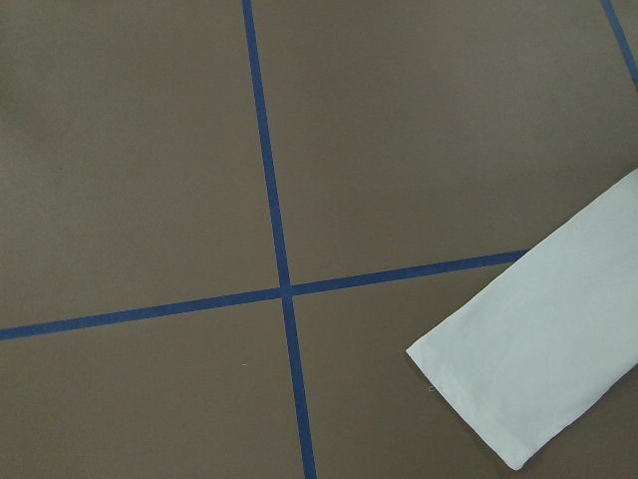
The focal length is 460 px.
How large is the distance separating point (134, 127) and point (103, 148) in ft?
0.129

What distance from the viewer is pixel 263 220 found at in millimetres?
470

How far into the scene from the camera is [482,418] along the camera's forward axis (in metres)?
0.413

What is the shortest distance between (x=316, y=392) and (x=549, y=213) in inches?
11.49

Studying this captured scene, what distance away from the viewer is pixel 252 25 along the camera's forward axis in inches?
21.10

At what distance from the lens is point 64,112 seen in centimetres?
50.8

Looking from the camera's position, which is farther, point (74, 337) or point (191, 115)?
point (191, 115)

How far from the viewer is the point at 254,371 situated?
1.410 feet

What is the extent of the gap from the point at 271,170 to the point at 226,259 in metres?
0.105

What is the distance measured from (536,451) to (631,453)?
0.274ft

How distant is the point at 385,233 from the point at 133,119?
299mm

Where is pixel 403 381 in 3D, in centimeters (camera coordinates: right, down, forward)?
(7.7, 12.8, 42.6)

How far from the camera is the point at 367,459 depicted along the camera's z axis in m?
0.408

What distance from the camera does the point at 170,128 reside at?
0.501 metres

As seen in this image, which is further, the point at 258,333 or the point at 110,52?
the point at 110,52

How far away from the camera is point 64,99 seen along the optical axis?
0.512 m

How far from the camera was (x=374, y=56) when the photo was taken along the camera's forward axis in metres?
0.522

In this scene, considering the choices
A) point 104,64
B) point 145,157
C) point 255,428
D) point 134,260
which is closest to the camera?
point 255,428

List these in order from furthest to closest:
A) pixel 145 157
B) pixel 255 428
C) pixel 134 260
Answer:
pixel 145 157
pixel 134 260
pixel 255 428

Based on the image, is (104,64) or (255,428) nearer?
(255,428)

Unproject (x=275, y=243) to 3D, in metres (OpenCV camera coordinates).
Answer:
(-0.044, 0.002, 0.463)

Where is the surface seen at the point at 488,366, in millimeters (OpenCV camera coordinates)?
(155, 114, 425)

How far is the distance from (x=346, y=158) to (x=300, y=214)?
7.8 cm
